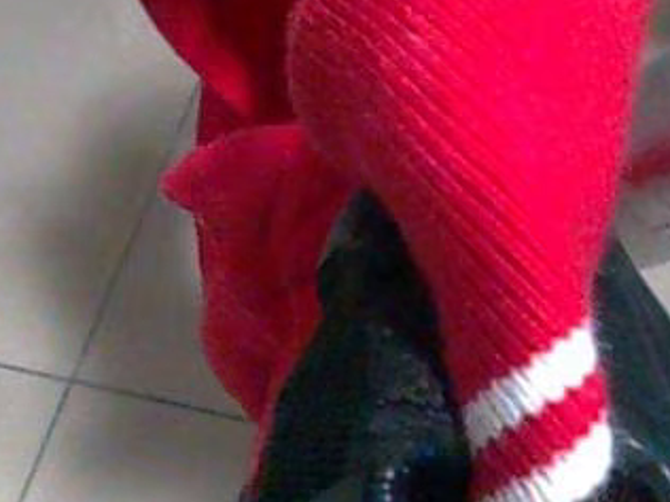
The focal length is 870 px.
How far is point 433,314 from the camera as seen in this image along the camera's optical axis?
0.062 m

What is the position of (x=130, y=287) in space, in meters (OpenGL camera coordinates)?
(-0.217, -0.037, -0.946)

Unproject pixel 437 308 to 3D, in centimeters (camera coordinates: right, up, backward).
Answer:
(0.7, -0.4, -6.1)

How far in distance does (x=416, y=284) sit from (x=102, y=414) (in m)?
0.871

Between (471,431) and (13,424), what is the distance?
2.923ft

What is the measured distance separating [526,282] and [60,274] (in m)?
0.940

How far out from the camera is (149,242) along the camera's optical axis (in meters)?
0.969

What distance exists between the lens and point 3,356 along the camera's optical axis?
0.904 m

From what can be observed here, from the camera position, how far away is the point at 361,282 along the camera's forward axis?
0.211 ft

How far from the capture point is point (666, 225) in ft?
1.308

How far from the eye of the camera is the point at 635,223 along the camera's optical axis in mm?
410

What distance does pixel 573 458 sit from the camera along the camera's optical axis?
2.21 inches

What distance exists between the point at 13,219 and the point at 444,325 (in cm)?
97.7

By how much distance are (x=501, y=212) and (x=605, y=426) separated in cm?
1.5

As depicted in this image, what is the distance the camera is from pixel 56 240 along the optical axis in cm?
96.2

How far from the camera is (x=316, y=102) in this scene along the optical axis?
6.3cm

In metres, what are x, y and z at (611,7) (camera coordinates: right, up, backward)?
(0.020, 0.018, -0.060)
